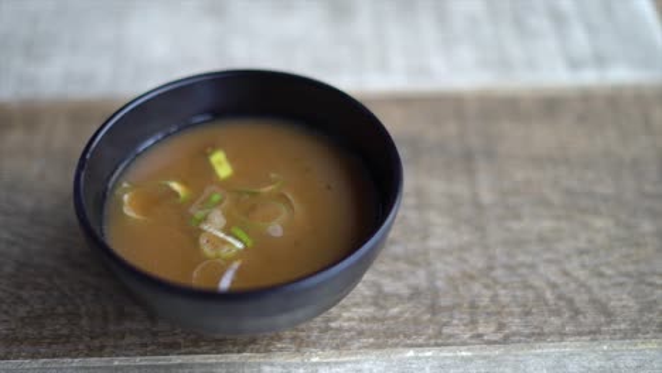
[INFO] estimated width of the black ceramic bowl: 12 centimetres
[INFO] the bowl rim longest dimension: 11 centimetres
